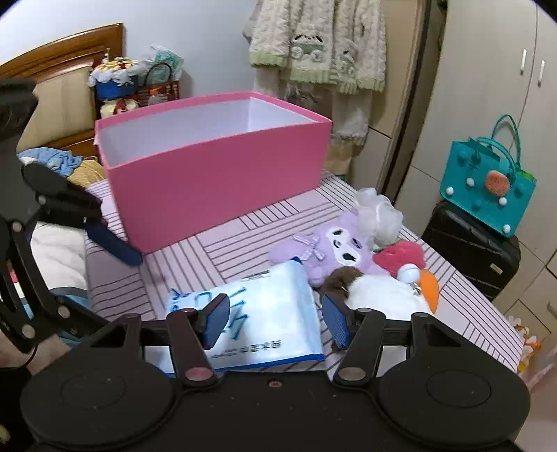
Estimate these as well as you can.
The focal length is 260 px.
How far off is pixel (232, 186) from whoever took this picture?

28.5 cm

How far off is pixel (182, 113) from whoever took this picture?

37.2 cm

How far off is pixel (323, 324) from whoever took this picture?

22.0 cm

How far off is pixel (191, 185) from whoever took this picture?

24.9 cm

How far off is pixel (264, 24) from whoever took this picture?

64.6 cm

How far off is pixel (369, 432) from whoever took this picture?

3.6 cm

